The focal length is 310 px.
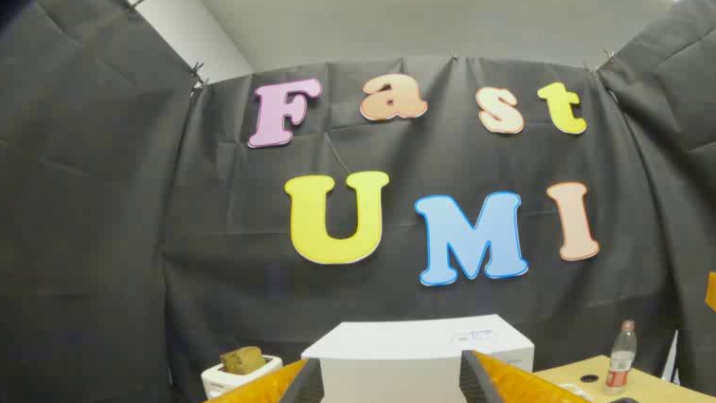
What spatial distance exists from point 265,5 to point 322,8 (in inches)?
20.90

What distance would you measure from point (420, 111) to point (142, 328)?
1351 mm

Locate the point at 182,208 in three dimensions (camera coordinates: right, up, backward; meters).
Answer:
(-0.671, -0.017, -1.016)

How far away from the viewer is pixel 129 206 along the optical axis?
0.828m

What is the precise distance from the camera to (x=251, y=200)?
3.417ft

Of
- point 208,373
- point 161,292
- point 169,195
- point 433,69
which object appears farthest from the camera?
point 433,69

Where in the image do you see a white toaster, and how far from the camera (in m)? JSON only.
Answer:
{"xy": [239, 375], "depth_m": 0.562}

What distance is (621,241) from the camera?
0.797 m

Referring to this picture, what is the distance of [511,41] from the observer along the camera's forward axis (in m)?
2.053

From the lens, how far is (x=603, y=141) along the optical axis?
0.964 metres

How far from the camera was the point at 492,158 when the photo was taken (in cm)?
100.8

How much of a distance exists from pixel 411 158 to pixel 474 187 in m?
0.245

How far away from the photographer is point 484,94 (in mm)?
1129

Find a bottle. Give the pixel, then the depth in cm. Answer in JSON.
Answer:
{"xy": [620, 357], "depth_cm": 40.9}

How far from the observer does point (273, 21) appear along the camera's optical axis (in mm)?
2312

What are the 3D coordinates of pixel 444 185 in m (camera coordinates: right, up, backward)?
(0.291, 0.064, -0.990)

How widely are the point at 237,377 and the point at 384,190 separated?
0.774m

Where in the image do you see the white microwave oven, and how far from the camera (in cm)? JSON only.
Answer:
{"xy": [415, 377], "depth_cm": 46.0}

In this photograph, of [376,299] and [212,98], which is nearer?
[376,299]

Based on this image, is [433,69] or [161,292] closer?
[161,292]
